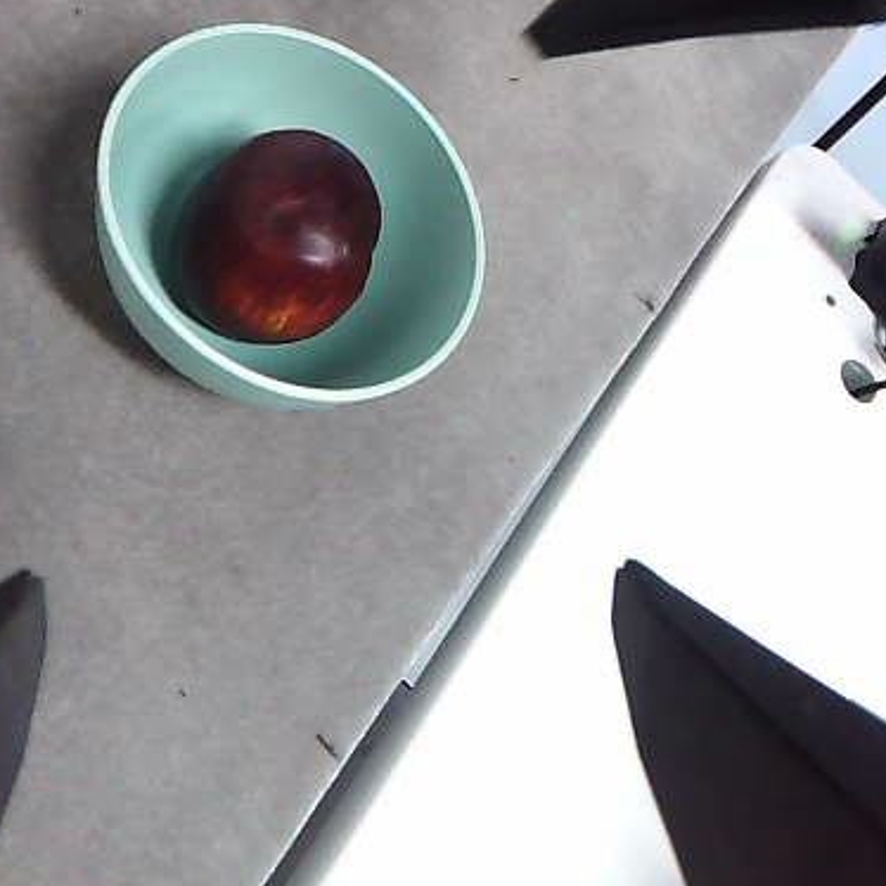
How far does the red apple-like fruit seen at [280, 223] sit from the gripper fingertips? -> roughly 19.4 cm
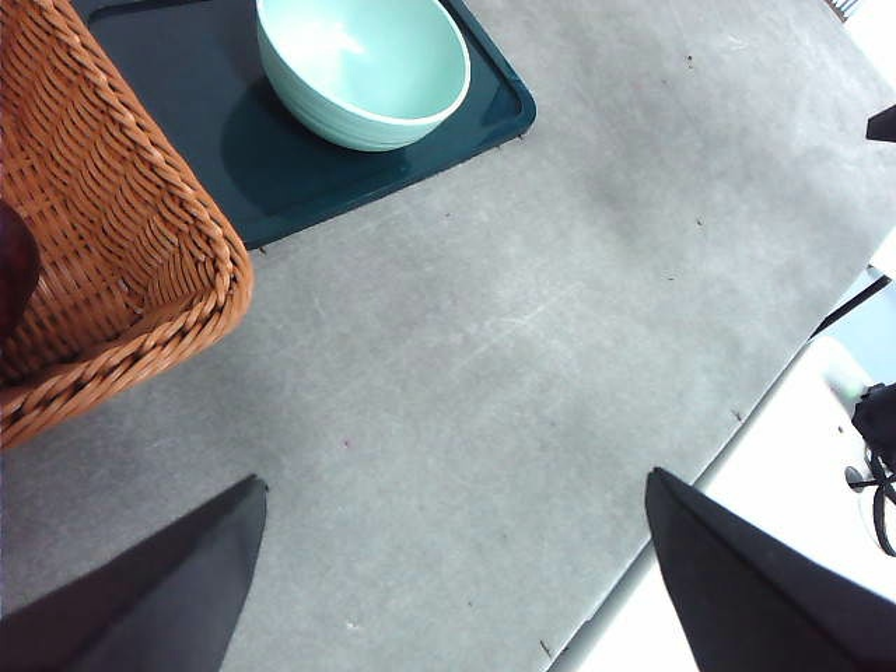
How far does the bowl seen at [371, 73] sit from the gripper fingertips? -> roughly 34.9 cm
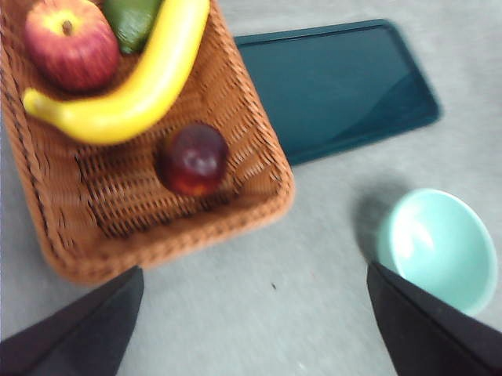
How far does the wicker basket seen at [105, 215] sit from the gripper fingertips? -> roughly 22.4 cm
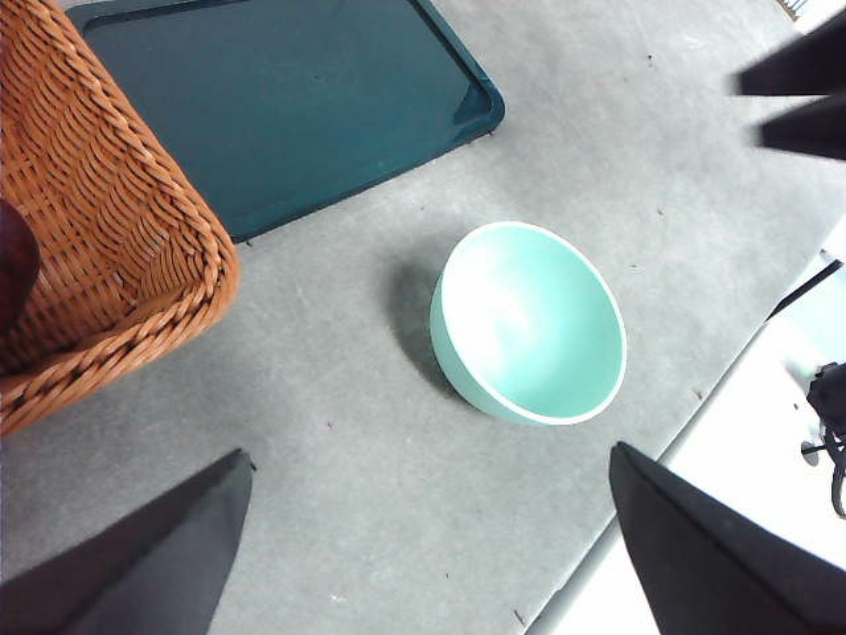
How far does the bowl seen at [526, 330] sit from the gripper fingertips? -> roughly 28.4 cm
